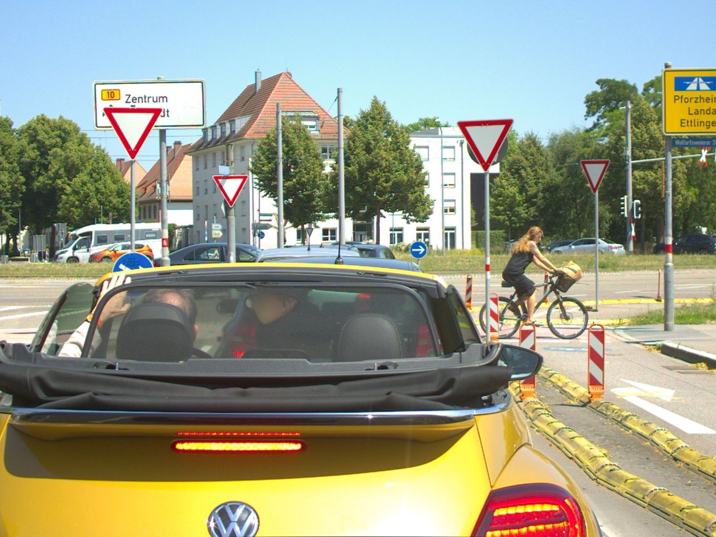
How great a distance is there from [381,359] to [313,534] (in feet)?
4.46

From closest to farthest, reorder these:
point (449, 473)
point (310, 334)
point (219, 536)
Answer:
point (219, 536), point (449, 473), point (310, 334)

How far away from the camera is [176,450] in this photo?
3368 millimetres

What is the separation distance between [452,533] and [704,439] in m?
9.21

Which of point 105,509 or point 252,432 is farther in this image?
point 252,432

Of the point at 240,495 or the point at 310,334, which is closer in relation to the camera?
the point at 240,495

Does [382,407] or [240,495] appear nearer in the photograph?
[240,495]

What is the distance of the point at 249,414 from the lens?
3635mm

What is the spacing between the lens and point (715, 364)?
63.3ft

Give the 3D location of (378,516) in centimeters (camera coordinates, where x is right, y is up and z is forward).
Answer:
(5, -54, 340)

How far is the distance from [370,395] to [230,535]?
0.59m

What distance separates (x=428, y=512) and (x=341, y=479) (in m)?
0.21

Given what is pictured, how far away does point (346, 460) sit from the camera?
3.49m

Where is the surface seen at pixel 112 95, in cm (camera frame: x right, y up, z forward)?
(-406, 284, 2528)

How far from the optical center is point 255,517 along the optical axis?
3.37 metres

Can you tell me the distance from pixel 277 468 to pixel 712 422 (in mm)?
10427

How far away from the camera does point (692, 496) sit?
30.9ft

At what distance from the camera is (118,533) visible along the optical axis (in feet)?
11.0

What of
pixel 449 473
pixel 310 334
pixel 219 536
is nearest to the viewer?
pixel 219 536

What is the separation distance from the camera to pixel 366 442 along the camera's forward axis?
338cm

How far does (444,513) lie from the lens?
3442mm

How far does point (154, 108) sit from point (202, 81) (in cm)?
433

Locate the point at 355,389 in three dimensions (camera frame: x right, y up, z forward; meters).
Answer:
(-0.01, -0.30, 3.85)
